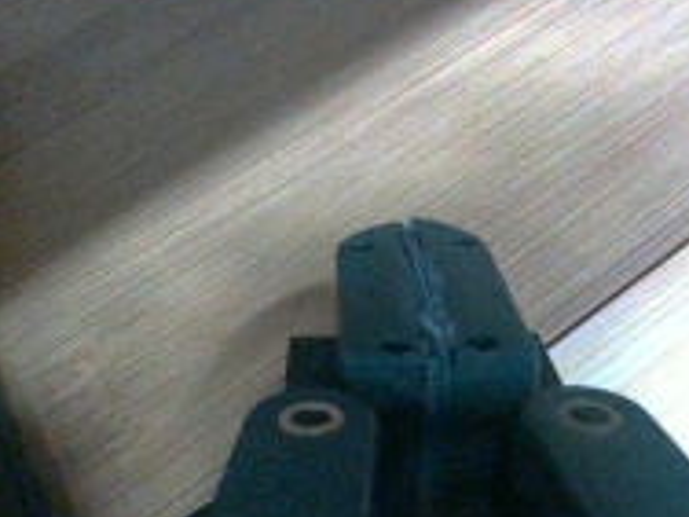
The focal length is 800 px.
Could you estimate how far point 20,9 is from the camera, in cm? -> 15.7 cm.
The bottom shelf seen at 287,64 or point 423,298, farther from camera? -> The bottom shelf seen at 287,64 is more distant.
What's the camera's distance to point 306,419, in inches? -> I'd say 2.9 in.
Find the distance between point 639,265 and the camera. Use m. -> Somewhere near 0.118 m.
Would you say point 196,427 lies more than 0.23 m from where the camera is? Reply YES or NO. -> NO
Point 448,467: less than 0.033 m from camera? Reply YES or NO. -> NO
